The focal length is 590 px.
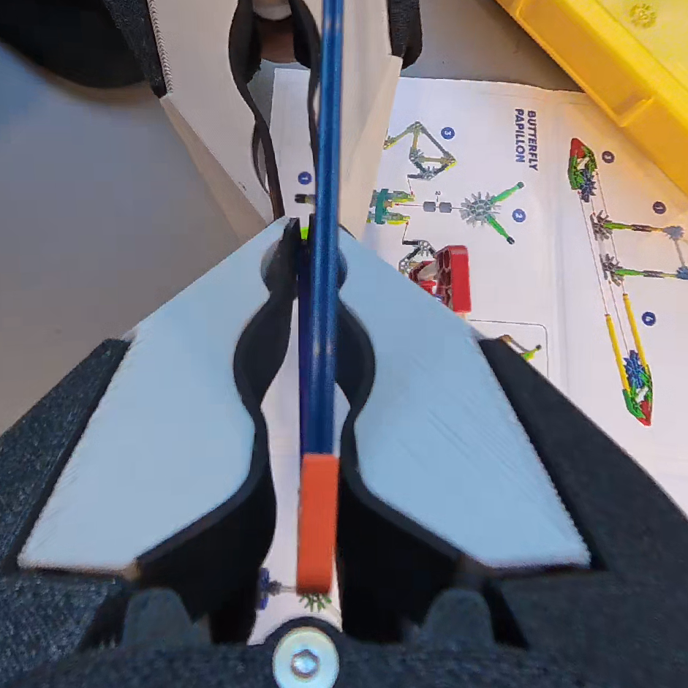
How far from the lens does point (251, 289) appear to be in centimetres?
10.6

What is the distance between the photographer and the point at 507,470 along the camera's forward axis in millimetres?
77

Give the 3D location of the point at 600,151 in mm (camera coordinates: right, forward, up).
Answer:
(131, 302, 101)

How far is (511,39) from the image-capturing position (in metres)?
0.305

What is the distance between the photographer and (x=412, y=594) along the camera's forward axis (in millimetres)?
75

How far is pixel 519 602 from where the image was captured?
0.212 ft

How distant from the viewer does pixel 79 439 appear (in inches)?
3.06

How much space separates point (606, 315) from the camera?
292mm

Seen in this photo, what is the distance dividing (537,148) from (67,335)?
24.7 centimetres

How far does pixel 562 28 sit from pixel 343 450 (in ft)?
0.865

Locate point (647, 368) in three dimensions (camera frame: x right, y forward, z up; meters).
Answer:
(0.142, 0.290, -0.009)

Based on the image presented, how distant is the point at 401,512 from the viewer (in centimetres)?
7.2

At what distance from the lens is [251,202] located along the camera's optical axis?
154mm

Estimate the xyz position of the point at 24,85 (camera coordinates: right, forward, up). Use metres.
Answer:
(-0.161, 0.275, 0.131)
